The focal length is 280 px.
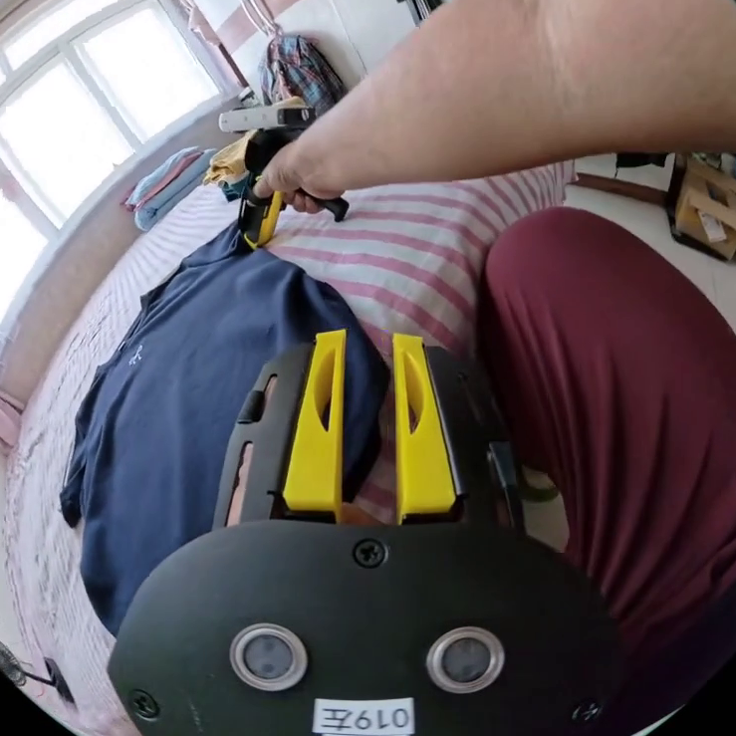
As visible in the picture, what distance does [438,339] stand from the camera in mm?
211

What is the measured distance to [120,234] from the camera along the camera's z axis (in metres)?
1.12

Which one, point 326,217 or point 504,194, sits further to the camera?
point 326,217

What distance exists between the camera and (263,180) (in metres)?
0.26

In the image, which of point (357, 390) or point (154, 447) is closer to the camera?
point (357, 390)

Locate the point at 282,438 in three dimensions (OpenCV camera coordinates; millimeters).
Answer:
(-24, 21, 78)

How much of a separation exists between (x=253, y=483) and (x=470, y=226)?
266 mm

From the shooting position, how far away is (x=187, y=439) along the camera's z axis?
0.22 meters

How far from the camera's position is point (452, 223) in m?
0.23

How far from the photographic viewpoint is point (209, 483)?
0.19 meters

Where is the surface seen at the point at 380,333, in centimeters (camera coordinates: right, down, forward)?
(1.0, -2.6, 20.6)

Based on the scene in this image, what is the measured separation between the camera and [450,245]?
0.741ft

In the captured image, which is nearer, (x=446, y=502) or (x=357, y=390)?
(x=446, y=502)

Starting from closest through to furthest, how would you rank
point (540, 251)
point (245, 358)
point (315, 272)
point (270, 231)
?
point (540, 251) < point (245, 358) < point (315, 272) < point (270, 231)

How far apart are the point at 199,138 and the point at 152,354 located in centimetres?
184.3

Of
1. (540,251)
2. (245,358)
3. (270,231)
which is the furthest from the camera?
(270,231)

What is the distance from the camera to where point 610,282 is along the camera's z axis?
12.3cm

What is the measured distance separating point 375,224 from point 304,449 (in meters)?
0.26

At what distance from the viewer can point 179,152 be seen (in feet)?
3.08

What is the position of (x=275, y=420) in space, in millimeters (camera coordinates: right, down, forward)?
(-28, 16, 82)

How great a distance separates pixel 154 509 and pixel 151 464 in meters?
0.05

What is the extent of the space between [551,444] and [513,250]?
0.475 feet

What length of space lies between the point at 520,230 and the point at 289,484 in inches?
8.90
